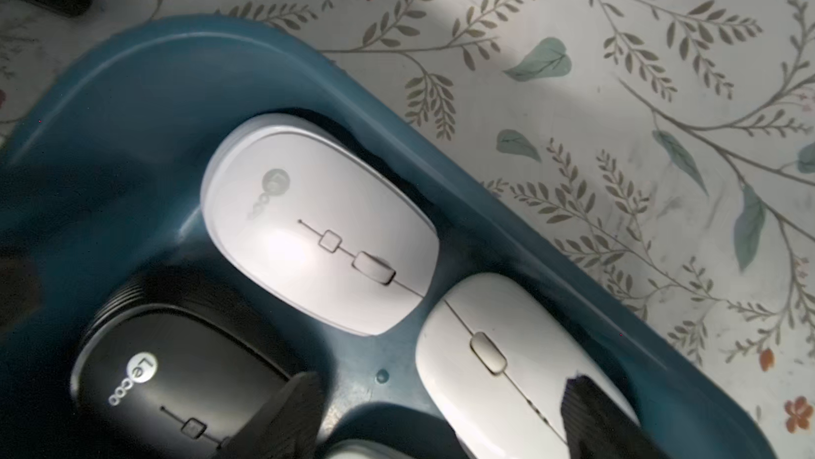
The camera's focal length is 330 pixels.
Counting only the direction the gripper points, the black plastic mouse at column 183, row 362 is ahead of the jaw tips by 17 millimeters.
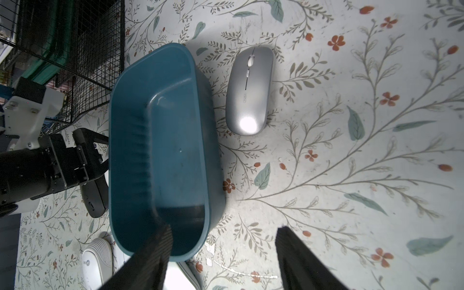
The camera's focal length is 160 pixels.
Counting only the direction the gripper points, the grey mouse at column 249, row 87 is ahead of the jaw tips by 149 millimeters.
